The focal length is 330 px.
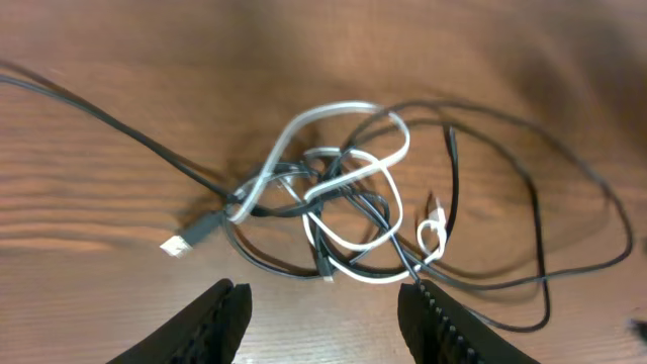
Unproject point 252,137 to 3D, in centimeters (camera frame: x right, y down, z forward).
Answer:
(-6.2, -3.8, 27.6)

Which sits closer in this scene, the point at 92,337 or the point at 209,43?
the point at 92,337

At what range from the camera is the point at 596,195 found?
0.347 meters

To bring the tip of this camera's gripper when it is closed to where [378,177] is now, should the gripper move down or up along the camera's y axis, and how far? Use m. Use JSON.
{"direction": "up", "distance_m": 0.038}

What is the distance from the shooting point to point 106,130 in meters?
0.253

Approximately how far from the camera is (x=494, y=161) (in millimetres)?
324

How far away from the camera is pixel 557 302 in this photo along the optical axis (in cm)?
32.5

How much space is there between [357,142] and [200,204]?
0.143 m

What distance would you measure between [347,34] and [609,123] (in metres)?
0.308

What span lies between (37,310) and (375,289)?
25.5 cm

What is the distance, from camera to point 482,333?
0.208 feet

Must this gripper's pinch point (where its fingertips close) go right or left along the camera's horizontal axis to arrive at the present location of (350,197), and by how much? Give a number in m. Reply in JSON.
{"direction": "right", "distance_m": 0.022}

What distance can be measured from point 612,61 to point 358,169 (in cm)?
33.2

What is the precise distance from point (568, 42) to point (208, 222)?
0.418 m

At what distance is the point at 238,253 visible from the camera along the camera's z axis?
0.265 metres

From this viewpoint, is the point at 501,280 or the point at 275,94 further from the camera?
the point at 501,280

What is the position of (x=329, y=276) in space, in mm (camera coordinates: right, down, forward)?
(3, 78, 271)

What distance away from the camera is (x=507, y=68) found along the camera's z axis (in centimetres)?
33.8

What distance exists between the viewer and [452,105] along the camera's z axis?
320 millimetres

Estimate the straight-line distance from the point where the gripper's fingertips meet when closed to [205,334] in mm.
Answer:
34

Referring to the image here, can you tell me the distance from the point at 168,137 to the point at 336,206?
0.148m

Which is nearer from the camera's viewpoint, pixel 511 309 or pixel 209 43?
pixel 209 43

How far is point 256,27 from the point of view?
286mm

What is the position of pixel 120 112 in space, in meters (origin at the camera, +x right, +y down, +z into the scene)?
(-0.161, -0.055, 0.256)

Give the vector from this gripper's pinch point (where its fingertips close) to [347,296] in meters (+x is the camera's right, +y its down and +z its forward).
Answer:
(0.019, 0.064, 0.185)
